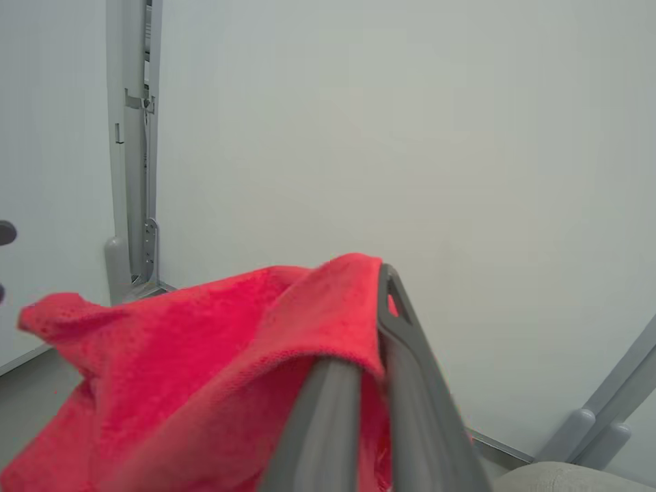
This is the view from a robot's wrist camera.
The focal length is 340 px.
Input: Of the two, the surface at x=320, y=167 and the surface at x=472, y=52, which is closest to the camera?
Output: The surface at x=472, y=52.
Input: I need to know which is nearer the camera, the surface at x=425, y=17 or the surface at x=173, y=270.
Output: The surface at x=425, y=17.
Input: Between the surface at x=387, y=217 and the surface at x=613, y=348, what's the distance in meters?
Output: 0.433m.
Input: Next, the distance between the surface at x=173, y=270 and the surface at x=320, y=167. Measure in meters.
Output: 0.475m.
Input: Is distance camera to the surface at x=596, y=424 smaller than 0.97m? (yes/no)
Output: Yes.
